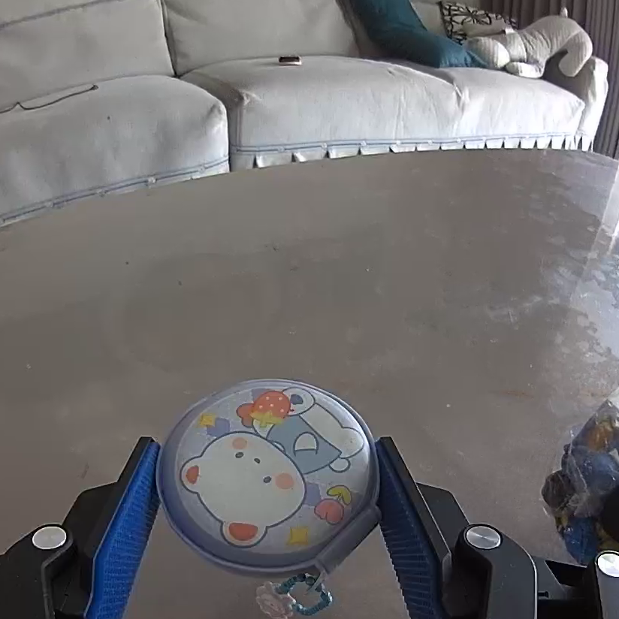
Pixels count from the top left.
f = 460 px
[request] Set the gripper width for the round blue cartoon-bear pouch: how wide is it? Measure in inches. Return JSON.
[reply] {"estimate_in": 2.0}
